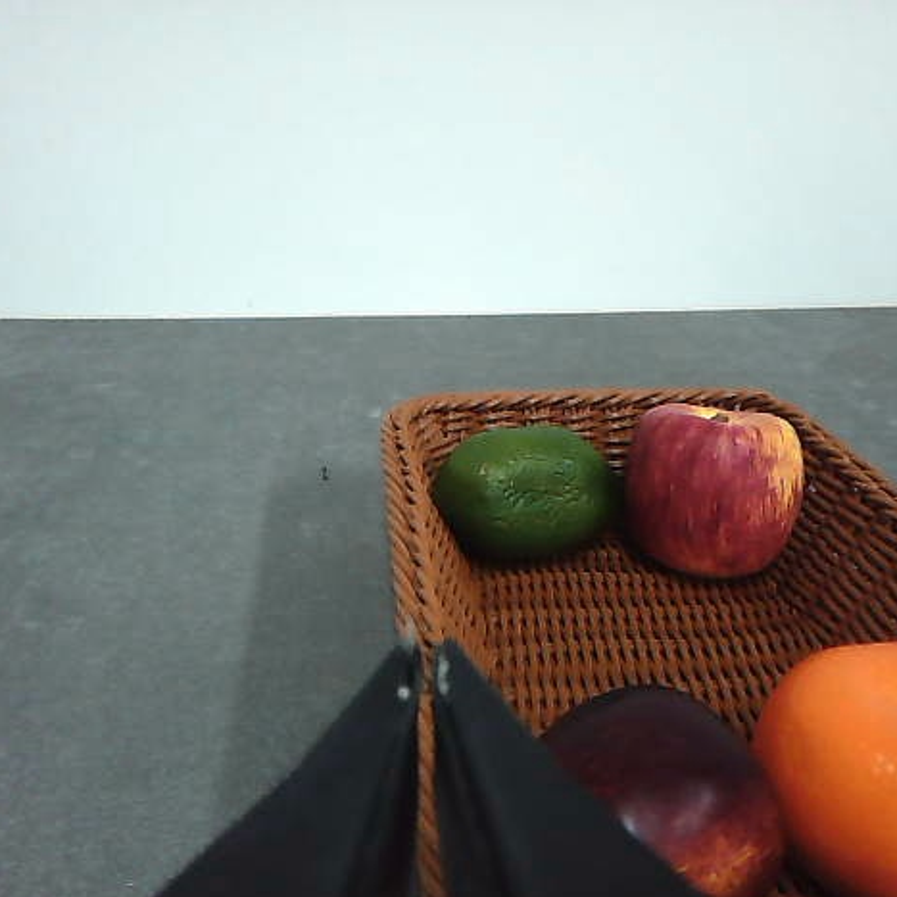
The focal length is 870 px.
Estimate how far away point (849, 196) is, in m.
0.74
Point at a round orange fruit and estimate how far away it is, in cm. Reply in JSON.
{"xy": [890, 744], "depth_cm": 21.6}
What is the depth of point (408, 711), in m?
0.10
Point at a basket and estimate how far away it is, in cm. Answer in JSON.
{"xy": [569, 629], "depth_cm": 34.2}
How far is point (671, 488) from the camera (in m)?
0.35
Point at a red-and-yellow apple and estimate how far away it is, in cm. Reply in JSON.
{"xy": [713, 475], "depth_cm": 34.0}
